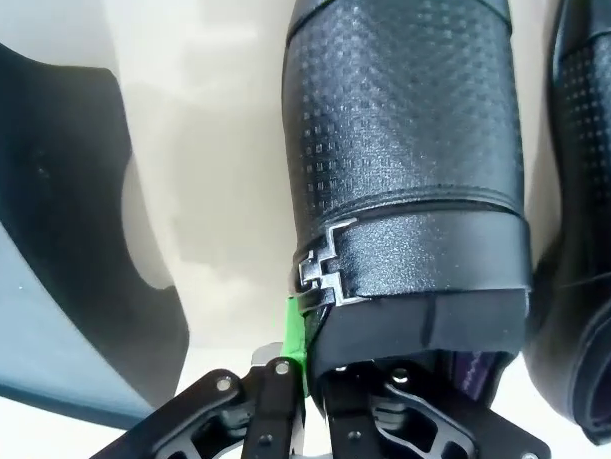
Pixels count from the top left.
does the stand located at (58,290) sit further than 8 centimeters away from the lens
yes
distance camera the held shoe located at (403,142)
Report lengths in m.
It's 0.098 meters away.
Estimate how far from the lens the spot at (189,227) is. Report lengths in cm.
I'd estimate 18.4 centimeters.
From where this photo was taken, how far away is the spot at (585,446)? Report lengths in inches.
12.0 inches.
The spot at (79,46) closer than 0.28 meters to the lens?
yes
